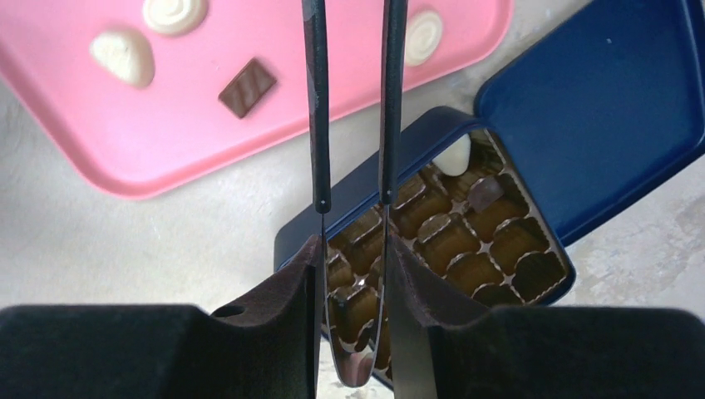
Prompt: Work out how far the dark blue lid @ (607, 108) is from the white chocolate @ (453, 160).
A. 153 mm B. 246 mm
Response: A. 153 mm

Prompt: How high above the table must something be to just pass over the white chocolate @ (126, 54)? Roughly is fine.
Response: 19 mm

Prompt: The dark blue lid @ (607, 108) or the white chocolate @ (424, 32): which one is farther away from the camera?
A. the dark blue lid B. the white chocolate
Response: A. the dark blue lid

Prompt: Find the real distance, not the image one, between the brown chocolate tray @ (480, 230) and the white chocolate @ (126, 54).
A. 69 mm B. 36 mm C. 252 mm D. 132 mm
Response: C. 252 mm

